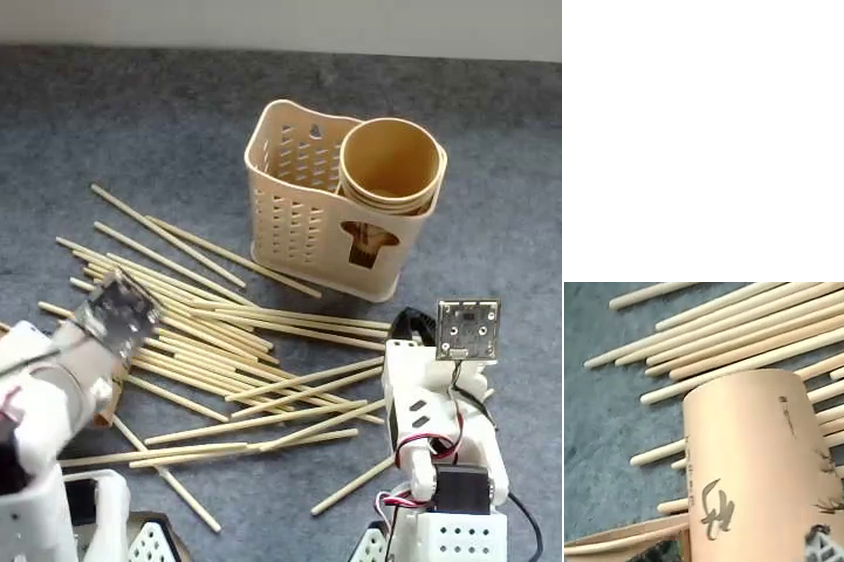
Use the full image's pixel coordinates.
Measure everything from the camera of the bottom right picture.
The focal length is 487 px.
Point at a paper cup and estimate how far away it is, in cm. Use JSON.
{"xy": [751, 493], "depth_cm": 17.4}
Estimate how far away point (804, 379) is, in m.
0.23
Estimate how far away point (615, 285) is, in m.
0.29
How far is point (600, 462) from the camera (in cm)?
29.3
